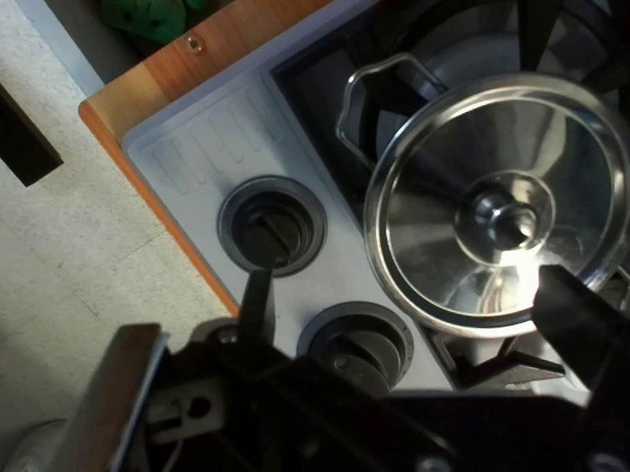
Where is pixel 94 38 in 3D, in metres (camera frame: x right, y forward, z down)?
(-0.109, 0.243, -0.098)

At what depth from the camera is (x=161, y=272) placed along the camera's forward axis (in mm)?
974

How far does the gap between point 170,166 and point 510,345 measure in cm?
18.5

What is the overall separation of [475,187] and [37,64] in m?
0.877

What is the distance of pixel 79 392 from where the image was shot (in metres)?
1.090

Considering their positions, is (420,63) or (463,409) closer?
(463,409)

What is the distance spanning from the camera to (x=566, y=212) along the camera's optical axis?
175mm

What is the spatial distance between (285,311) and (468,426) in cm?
16.1

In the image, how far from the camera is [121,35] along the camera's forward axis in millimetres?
270

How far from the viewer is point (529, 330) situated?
0.190m

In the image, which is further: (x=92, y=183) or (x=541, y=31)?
(x=92, y=183)

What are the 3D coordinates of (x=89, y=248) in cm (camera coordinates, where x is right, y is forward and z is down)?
(-44.0, 95.5, 2.5)

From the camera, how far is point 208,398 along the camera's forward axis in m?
0.115

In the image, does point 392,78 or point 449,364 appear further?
point 449,364

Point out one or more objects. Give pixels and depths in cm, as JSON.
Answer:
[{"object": "round knob", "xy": [510, 223], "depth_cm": 16.4}, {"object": "silver lid", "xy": [429, 164], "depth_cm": 16.7}]

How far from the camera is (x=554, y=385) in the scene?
257 mm

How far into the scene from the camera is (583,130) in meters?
0.164

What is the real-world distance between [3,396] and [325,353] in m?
1.143
